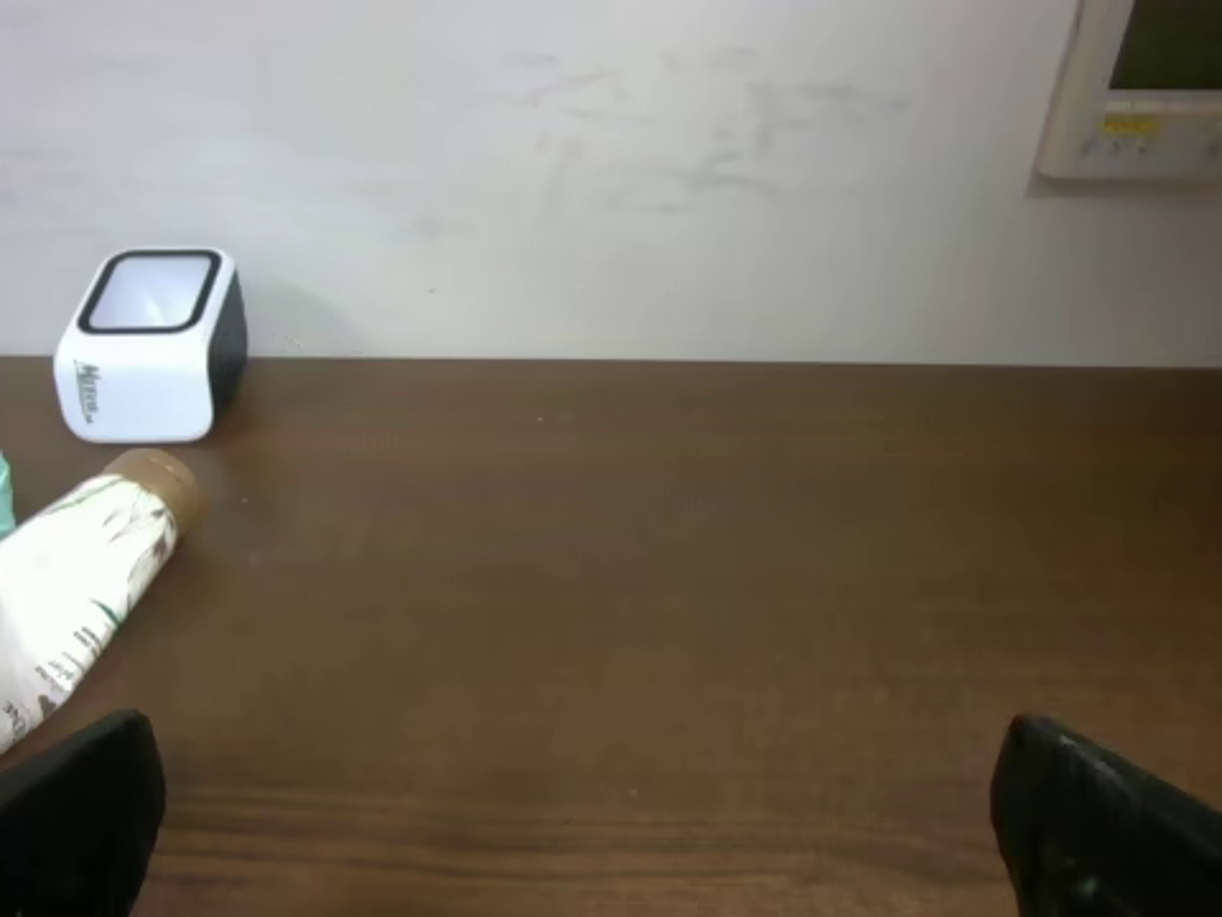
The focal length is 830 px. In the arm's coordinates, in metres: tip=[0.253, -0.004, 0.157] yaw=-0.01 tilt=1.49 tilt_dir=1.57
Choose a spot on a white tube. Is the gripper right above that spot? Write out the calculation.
White tube: pixel (3, 635)
Where the gripper would land: below the picture
Error right in the picture ~ -0.202 m
Error up in the picture ~ 0.154 m
Picture right, in the arm's axes = (cos(yaw), sin(yaw)) = (cos(-0.01), sin(-0.01)) = (1.000, -0.010)
Picture up, in the arm's axes = (-sin(yaw), cos(yaw)) = (0.010, 1.000)
Move = error right * picture right + error up * picture up = -0.202 * (1.000, -0.010) + 0.154 * (0.010, 1.000) = (-0.200, 0.156) m
New position = tip + move = (0.253, -0.004) + (-0.200, 0.156) = (0.053, 0.152) m
Distance to move = sqrt((-0.200)**2 + 0.156**2) = 0.254 m
Lined up (within 0.02 m)? 0.254 >= 0.02, so no
